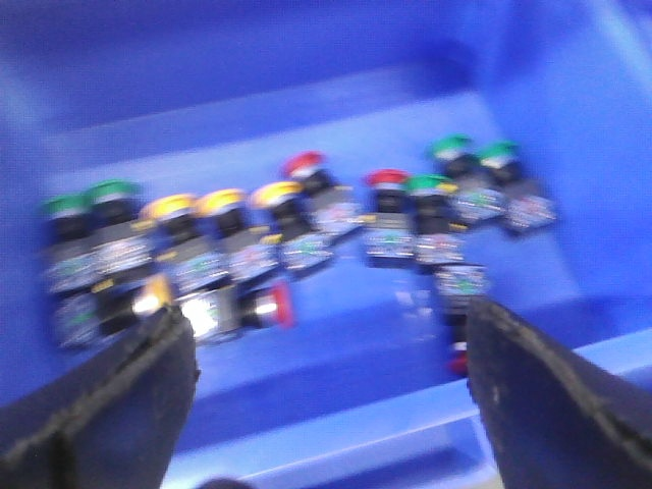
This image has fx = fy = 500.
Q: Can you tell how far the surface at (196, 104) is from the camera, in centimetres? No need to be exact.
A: It's about 46cm away.
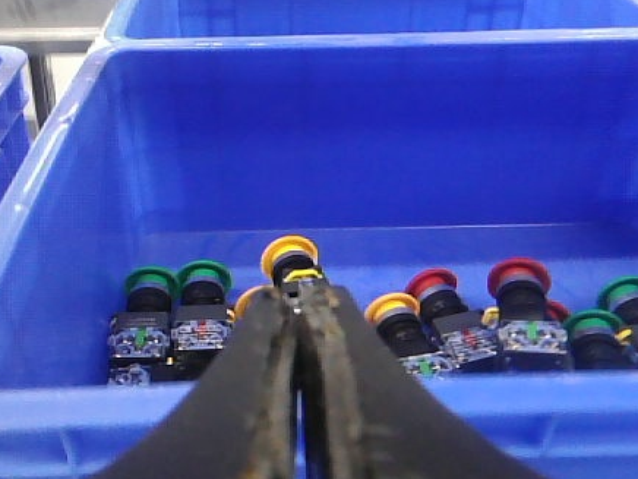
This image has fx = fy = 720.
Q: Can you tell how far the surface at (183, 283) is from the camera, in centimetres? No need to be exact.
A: It's about 49cm away.
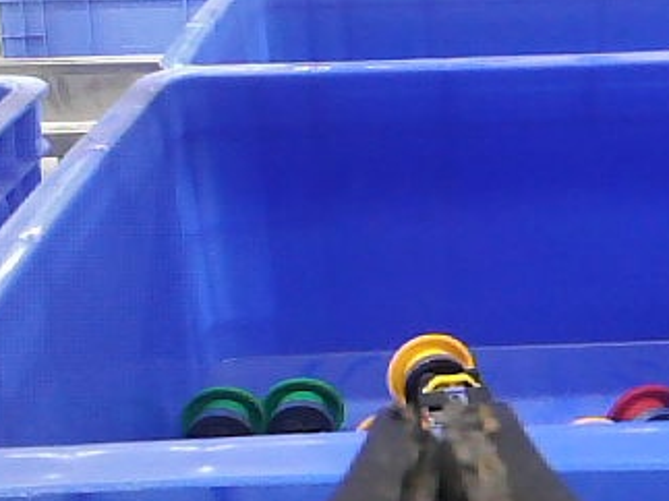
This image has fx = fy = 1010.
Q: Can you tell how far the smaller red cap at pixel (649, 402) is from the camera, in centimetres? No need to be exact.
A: It's about 45cm away.
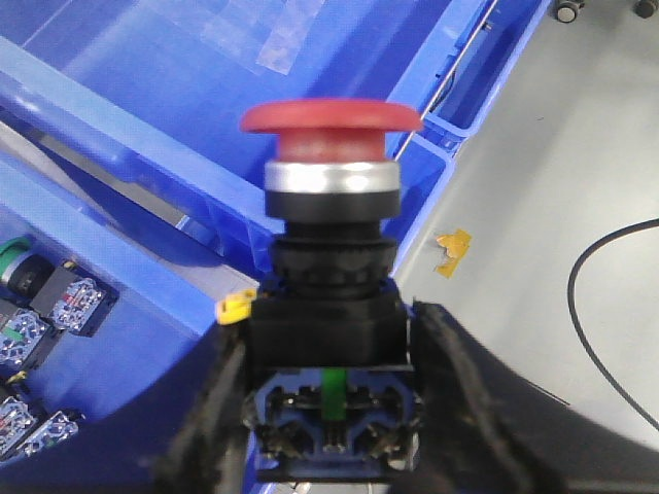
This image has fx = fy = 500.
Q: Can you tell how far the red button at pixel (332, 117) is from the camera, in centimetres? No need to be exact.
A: It's about 10cm away.
